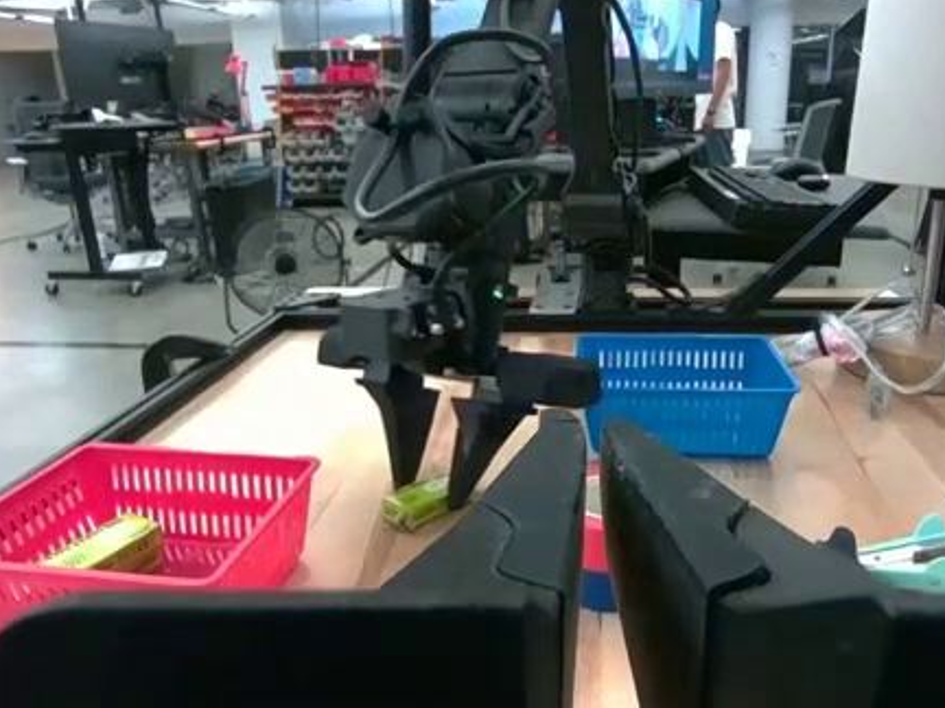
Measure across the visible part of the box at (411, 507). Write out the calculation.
Actual span ≈ 4.2 cm
Edges: (385, 521), (447, 490)
Span in pixels = √((447 − 385)² + (521 − 490)²) = 69 px
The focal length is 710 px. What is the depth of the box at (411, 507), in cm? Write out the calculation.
Depth = focal length × actual span ÷ span in pixels = 710 × 4.2 ÷ 69 = 43.2 cm
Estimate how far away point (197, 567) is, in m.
0.401
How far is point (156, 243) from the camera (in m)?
3.649
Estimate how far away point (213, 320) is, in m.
3.047
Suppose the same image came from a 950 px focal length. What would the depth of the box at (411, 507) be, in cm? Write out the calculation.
Depth = focal length × actual span ÷ span in pixels = 950 × 4.2 ÷ 69 = 57.8 cm
